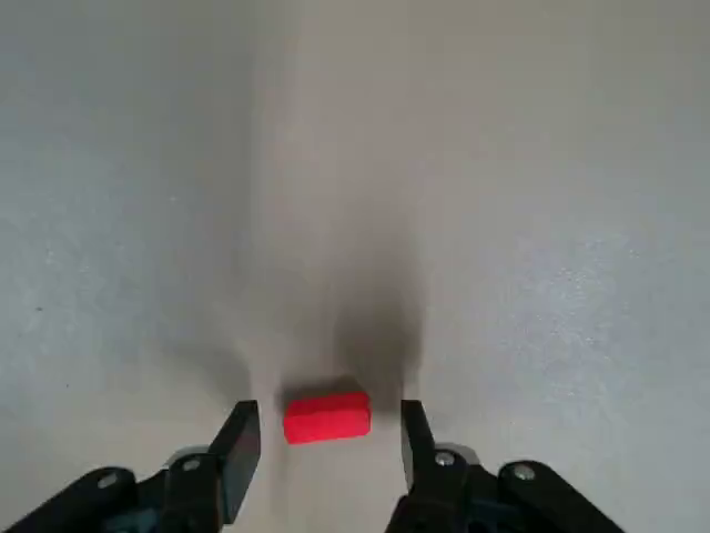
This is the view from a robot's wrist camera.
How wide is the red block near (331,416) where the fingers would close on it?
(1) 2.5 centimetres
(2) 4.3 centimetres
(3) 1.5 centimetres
(3) 1.5 centimetres
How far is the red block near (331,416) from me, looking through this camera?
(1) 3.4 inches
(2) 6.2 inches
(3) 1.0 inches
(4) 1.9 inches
(2) 6.2 inches
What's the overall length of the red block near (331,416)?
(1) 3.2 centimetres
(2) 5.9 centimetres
(1) 3.2 centimetres
